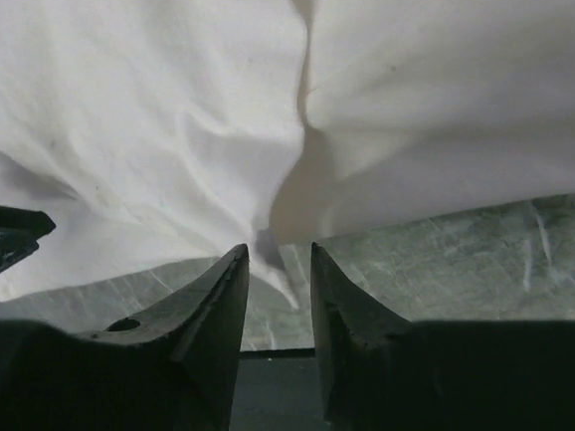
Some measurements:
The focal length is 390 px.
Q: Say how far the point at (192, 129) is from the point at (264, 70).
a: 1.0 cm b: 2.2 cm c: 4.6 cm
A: c
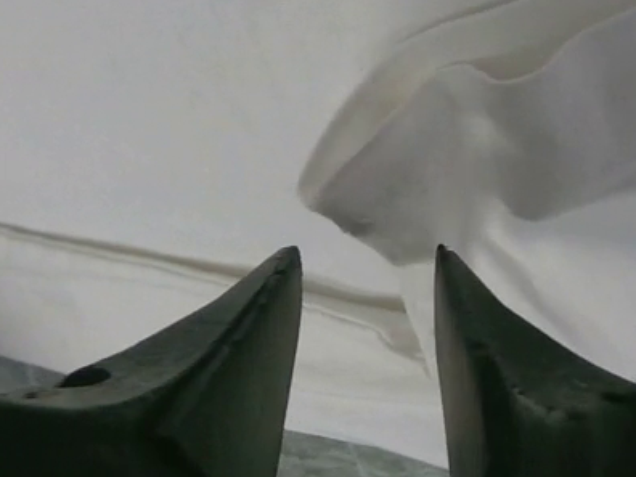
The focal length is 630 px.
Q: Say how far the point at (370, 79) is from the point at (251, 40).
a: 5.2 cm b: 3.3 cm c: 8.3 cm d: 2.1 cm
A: b
